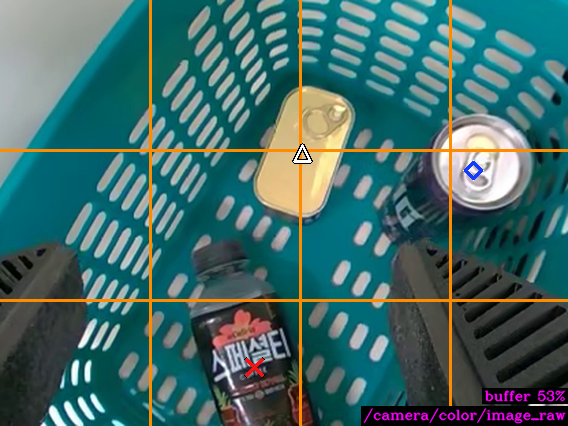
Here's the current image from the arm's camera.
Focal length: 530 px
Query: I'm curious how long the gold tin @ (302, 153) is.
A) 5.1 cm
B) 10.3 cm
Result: B) 10.3 cm
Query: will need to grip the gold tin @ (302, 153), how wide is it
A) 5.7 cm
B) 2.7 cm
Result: A) 5.7 cm
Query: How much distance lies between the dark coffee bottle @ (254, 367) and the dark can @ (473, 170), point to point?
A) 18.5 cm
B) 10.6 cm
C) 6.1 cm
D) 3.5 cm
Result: A) 18.5 cm
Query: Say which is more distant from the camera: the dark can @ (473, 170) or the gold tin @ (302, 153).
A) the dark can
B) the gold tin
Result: B) the gold tin
